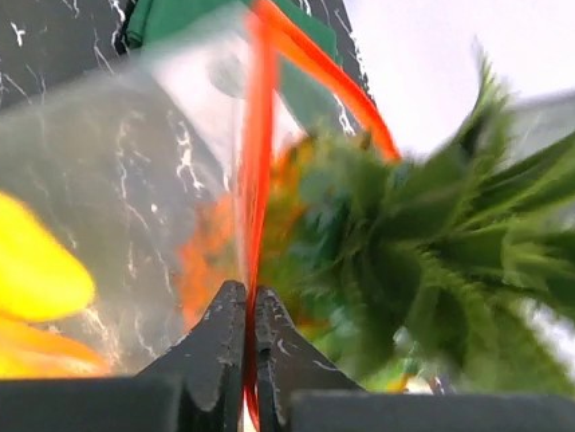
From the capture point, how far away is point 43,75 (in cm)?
38.0

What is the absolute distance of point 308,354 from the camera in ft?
0.316

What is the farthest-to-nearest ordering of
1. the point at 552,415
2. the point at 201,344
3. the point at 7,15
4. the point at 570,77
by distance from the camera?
the point at 570,77, the point at 7,15, the point at 201,344, the point at 552,415

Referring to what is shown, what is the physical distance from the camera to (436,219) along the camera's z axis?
0.160 m

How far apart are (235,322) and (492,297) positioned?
8.1 centimetres

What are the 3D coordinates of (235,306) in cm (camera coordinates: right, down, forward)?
(-1.3, 2.2, 12.6)

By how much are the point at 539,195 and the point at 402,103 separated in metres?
0.682

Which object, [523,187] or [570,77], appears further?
[570,77]

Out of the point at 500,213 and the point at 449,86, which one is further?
the point at 449,86

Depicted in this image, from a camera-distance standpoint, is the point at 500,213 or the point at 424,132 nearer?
the point at 500,213

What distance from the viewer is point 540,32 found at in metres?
0.683

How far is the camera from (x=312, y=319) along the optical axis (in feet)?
0.566

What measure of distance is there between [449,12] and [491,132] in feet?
2.184

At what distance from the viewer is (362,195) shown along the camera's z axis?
18.0 centimetres

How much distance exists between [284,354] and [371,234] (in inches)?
3.49

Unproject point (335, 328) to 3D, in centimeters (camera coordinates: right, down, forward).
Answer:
(1.6, 3.7, 17.2)

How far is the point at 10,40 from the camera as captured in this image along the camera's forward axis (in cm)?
36.6

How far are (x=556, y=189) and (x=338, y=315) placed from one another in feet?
0.246

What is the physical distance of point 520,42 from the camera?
69.7 cm

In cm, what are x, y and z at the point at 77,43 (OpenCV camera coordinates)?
(-16.8, -13.7, 40.8)

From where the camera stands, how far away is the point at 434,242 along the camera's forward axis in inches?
6.40

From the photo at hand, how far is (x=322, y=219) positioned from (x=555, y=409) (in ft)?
0.464

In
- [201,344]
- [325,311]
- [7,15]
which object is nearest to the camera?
[201,344]
